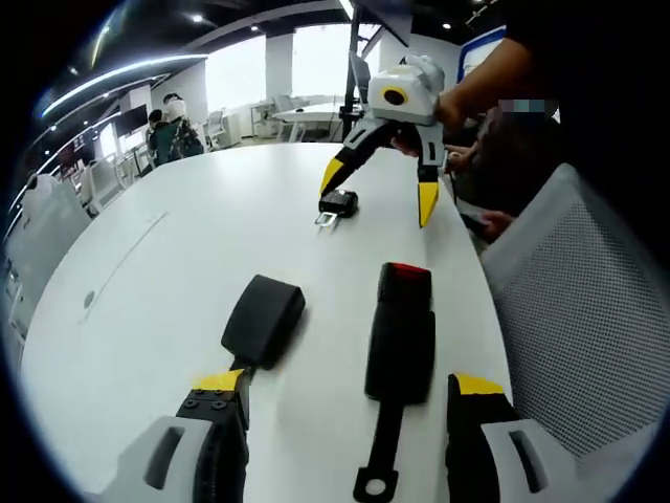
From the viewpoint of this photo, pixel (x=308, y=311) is twenty centimetres away.
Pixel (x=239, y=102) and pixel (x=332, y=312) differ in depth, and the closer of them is pixel (x=332, y=312).
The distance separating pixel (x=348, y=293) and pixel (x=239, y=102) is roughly five hundred forty-two centimetres.
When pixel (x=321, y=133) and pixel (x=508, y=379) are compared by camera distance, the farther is pixel (x=321, y=133).
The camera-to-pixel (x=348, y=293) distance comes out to twenty-two centimetres.
